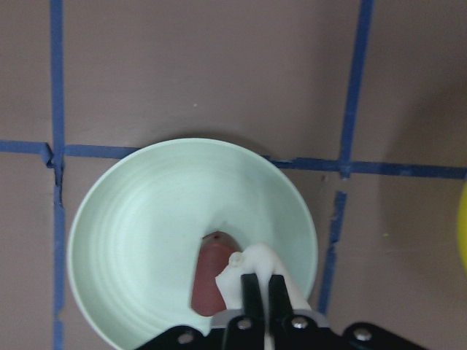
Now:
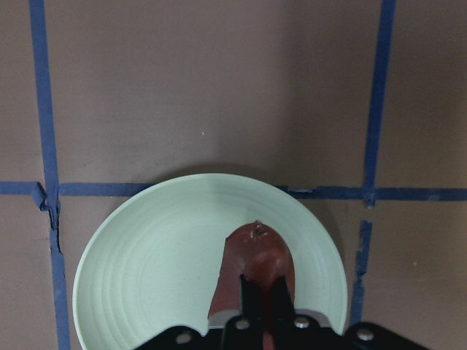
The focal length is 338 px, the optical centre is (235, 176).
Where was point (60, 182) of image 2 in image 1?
[66, 144]
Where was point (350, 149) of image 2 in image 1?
[328, 124]
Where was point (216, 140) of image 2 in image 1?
[206, 111]
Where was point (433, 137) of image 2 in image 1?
[404, 116]
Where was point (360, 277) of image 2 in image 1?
[332, 244]
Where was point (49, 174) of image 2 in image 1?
[56, 136]
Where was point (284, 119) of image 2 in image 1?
[268, 94]
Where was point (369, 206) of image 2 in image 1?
[344, 178]
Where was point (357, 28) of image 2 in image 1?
[336, 14]
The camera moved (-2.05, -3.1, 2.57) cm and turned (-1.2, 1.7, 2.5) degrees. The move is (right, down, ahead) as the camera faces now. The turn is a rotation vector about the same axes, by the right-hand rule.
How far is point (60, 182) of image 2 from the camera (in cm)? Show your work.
In image 1: (66, 144)
Lens distortion: small
With the camera's turn undone = (66, 144) rotated by (1.2, -1.7, -2.5) degrees = (51, 144)
Disparity in y = 144 - 182 = -38 px
Pixels from centre = 144 - 176 = -32 px
Depth = (focal length * move down - pixels from centre * move ahead) / disparity = (338 * (-3.1) - (-32) * 2.57) / (-38) = (-1047.8 - (-82.24)) / (-38) = -965.56 / (-38) = 25.4 cm
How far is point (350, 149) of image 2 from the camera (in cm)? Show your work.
In image 1: (328, 124)
Lens distortion: small
With the camera's turn undone = (328, 124) rotated by (1.2, -1.7, -2.5) degrees = (315, 113)
Disparity in y = 113 - 149 = -36 px
Pixels from centre = 113 - 176 = -63 px
Depth = (focal length * move down - pixels from centre * move ahead) / disparity = (338 * (-3.1) - (-63) * 2.57) / (-36) = (-1047.8 - (-161.91)) / (-36) = -885.89 / (-36) = 24.6 cm
